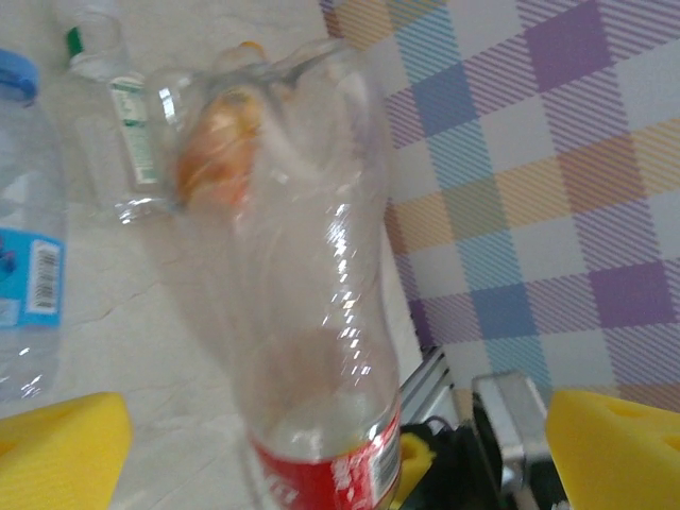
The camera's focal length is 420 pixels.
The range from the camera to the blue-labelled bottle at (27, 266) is 208 mm.
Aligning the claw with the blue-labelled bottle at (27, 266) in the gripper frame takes 155 mm left and 23 mm down.
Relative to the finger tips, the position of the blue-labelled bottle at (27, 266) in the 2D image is higher.
